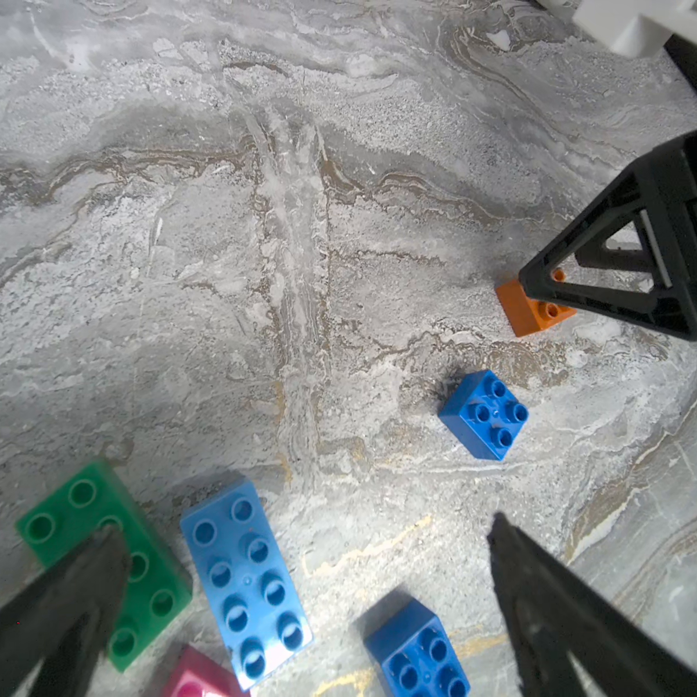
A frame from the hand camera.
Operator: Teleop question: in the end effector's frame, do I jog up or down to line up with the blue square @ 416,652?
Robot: down
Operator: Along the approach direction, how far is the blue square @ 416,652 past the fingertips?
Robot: ~28 millimetres
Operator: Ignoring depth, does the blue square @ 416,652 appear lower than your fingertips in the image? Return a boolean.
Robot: true
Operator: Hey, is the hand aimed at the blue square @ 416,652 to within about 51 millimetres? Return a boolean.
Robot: false
